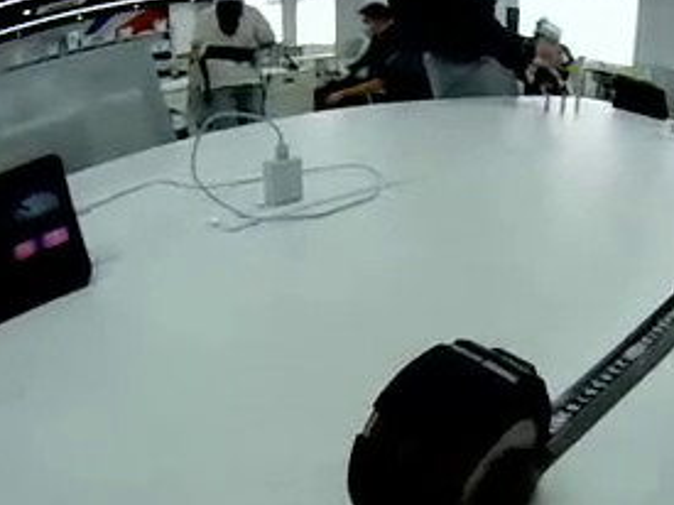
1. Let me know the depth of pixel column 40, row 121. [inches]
41.5
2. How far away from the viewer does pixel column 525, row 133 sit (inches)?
42.6
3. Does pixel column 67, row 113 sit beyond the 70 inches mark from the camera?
No
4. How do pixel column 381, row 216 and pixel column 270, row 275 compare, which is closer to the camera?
pixel column 270, row 275
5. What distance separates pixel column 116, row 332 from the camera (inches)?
15.4
